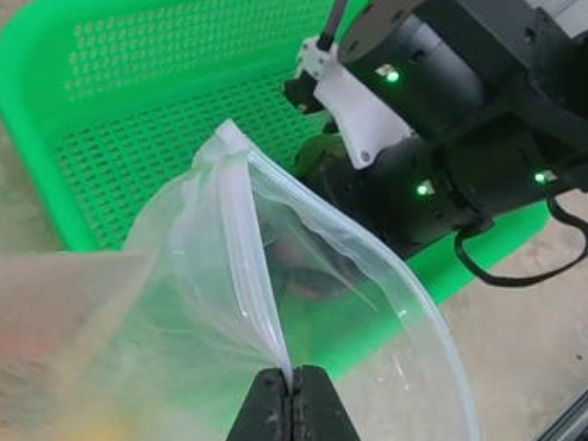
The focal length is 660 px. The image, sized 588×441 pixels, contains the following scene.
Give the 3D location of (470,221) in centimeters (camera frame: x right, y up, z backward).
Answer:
(9.0, 0.0, -34.1)

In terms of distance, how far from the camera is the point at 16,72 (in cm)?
34.2

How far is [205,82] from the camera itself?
51.1 centimetres

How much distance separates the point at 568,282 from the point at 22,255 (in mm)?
494

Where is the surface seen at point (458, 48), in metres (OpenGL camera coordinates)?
(0.067, 0.070, -0.264)

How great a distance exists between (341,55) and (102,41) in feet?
0.60

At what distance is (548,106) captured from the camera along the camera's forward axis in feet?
0.85

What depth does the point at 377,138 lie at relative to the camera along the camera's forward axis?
1.224 feet

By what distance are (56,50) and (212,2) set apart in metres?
0.11

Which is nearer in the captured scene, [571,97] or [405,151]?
[571,97]

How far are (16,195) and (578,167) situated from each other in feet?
1.06

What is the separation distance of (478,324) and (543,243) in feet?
0.44

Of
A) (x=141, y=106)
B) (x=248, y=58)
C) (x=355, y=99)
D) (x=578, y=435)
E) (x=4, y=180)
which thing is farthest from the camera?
(x=578, y=435)

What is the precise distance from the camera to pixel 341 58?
29.4 cm

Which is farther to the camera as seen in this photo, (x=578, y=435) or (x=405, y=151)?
(x=578, y=435)

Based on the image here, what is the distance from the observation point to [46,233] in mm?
413

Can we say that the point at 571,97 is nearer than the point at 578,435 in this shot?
Yes

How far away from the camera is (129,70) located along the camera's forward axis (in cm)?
44.7

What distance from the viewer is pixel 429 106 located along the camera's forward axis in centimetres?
28.6

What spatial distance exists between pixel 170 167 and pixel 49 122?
8.7cm

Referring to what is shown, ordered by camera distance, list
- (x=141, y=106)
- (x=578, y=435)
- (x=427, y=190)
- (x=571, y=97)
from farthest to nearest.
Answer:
(x=578, y=435) → (x=141, y=106) → (x=427, y=190) → (x=571, y=97)

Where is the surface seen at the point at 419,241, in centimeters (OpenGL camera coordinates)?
(6.8, -1.1, -36.4)

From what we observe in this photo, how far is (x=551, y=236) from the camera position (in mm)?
654
